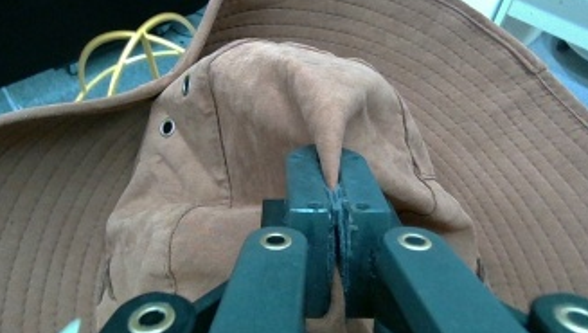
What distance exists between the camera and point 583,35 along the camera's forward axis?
1.234 meters

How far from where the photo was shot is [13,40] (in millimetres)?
1222

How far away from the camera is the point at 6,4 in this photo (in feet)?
3.721

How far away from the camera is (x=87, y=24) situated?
52.41 inches

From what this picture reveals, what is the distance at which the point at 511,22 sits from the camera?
4.666 feet

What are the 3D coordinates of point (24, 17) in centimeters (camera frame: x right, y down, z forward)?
(-85.1, -47.1, 119.2)

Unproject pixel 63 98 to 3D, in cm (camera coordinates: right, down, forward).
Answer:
(-88.0, -26.1, 146.3)

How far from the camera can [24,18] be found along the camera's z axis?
119.5 centimetres

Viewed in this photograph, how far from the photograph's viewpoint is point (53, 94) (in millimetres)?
1447

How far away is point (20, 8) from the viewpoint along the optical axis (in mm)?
1165

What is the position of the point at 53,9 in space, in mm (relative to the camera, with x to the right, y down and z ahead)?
(-781, -507, 1227)

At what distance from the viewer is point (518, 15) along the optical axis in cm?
131.4
